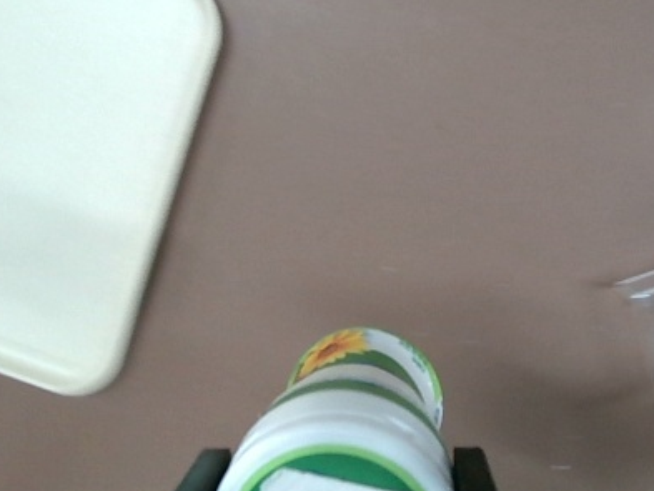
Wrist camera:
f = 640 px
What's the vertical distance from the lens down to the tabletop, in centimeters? 38.7
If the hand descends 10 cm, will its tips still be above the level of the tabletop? yes
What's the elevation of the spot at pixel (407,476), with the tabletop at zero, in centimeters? 26.7
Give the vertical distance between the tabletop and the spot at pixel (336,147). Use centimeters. 0.0
